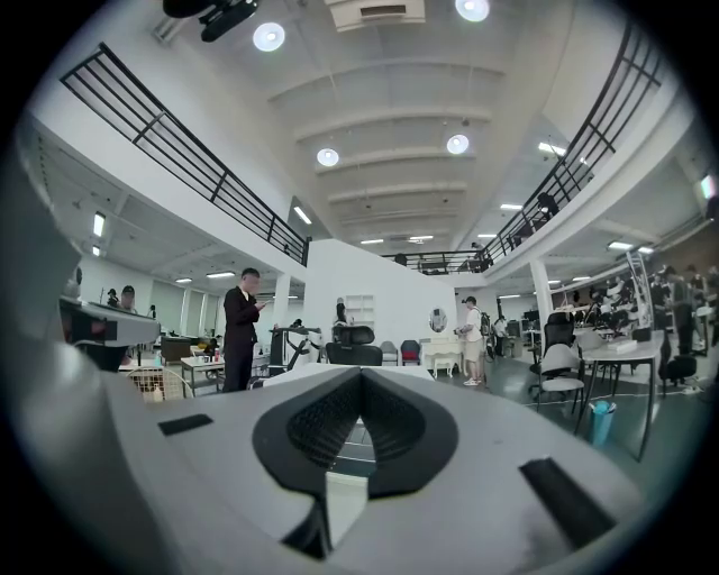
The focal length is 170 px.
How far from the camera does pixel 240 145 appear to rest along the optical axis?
2.590 m

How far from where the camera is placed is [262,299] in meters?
6.765

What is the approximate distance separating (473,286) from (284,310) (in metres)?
6.083

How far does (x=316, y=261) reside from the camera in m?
4.933

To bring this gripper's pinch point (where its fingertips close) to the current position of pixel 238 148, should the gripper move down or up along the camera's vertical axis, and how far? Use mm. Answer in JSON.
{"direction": "up", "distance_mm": 2895}

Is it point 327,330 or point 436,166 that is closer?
point 327,330

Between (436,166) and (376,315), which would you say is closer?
(376,315)

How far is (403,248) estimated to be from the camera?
9291mm

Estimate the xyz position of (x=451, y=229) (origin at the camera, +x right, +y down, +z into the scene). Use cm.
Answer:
(483.8, -273.3, 799.9)

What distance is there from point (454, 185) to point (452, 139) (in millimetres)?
3123

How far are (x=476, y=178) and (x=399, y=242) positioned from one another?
516.5 centimetres

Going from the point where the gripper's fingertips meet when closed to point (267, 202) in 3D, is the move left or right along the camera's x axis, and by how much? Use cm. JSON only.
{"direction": "left", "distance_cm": 228.4}

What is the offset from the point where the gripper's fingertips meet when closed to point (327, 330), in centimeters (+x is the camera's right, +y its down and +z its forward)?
(-80.9, 122.5, 413.1)

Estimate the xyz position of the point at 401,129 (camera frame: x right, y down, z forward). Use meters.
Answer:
(1.252, -4.459, 3.859)

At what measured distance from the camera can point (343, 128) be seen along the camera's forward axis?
387.6 centimetres

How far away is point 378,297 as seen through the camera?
4217 millimetres

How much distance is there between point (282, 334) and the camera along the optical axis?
3.080 metres

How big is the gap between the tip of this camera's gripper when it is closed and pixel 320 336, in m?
4.345

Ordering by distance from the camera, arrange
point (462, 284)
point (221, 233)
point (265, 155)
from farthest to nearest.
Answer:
point (462, 284) > point (265, 155) > point (221, 233)

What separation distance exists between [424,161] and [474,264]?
4234 millimetres

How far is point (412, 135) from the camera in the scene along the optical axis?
3995 millimetres

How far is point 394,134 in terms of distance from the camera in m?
4.024

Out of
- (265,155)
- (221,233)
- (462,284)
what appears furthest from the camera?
(462,284)

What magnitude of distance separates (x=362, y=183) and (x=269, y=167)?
11.396 feet

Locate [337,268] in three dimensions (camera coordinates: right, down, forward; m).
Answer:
(-0.595, -0.355, 4.659)

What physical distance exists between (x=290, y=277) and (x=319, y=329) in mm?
1561

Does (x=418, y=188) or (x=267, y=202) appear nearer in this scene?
(x=267, y=202)
